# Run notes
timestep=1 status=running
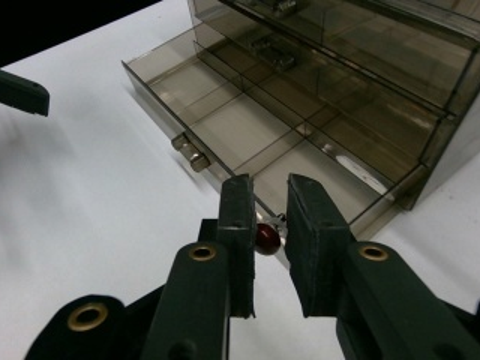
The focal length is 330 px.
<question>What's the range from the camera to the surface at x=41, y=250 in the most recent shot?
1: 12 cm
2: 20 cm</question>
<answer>2</answer>
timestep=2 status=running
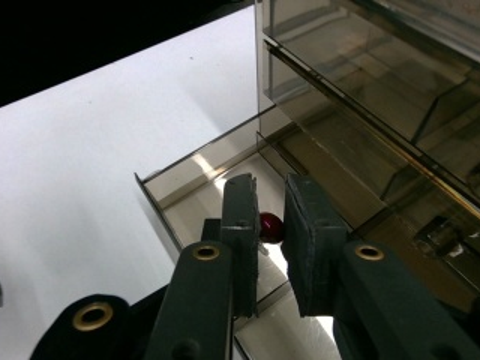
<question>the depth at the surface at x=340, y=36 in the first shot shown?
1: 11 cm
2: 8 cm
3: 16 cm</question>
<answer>3</answer>
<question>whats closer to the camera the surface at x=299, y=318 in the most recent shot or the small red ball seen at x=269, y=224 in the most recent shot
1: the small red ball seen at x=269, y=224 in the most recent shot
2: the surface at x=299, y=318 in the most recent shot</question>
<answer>1</answer>
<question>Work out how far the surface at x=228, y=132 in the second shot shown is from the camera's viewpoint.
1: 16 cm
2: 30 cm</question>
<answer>1</answer>
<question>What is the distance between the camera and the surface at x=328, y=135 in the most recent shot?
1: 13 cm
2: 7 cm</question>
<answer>1</answer>
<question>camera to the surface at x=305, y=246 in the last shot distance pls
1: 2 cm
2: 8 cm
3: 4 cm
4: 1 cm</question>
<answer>2</answer>
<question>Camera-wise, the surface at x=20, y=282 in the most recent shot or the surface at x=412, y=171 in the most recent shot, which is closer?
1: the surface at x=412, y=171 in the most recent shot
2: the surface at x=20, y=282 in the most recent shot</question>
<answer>1</answer>
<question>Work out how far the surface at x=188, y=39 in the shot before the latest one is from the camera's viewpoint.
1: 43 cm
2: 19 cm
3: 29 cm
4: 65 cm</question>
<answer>3</answer>
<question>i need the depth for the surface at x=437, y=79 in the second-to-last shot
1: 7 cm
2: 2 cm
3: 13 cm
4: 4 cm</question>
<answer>3</answer>
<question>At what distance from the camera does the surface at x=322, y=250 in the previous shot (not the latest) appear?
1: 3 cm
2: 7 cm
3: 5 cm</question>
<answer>2</answer>
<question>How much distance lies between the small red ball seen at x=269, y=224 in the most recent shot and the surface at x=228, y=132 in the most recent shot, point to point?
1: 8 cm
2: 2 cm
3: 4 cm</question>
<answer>1</answer>
